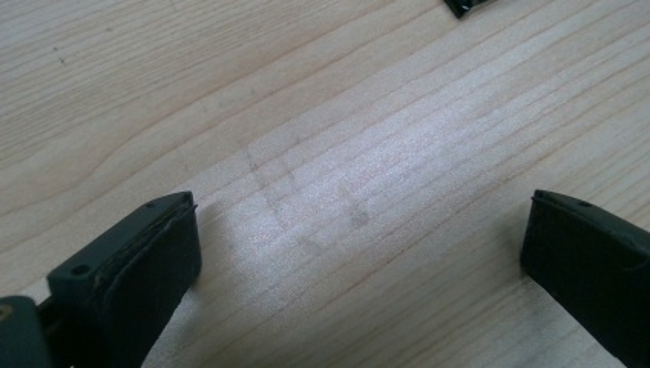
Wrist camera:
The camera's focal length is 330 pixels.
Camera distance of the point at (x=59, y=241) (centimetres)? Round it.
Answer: 10 cm
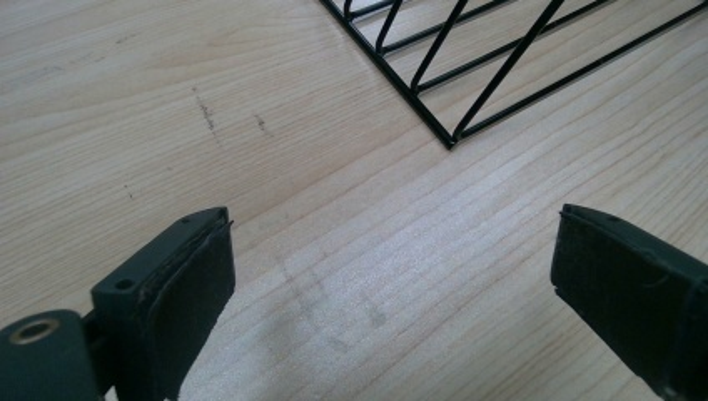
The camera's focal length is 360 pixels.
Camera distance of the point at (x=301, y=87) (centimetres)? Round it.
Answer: 18 cm
